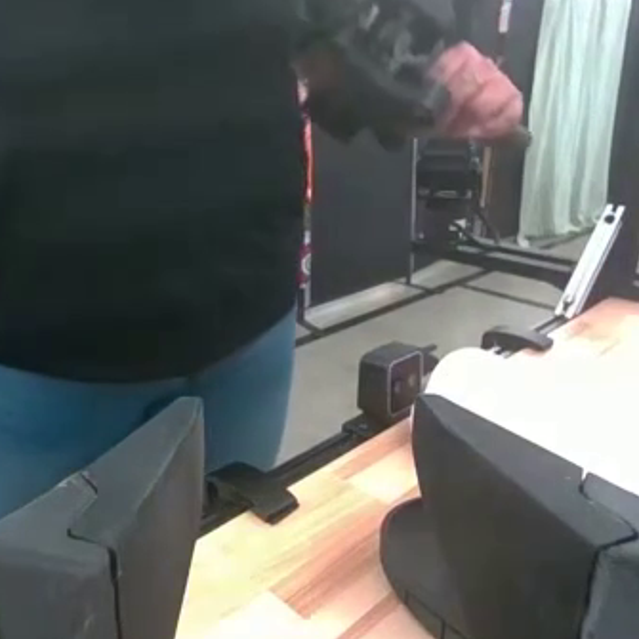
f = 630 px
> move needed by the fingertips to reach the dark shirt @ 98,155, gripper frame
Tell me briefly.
Move 0.126 m left, 0.002 m up and 0.370 m forward.
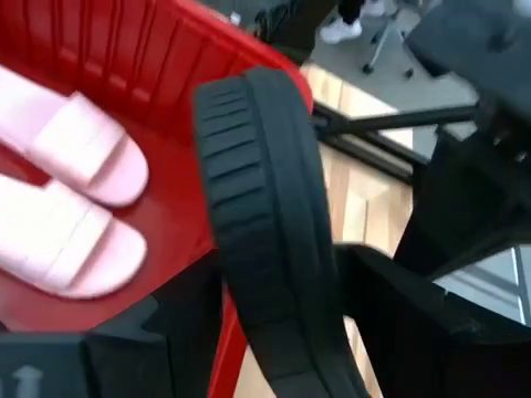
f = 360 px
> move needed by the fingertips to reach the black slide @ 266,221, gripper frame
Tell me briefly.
Move 0.008 m left, 0.025 m up and 0.026 m back.
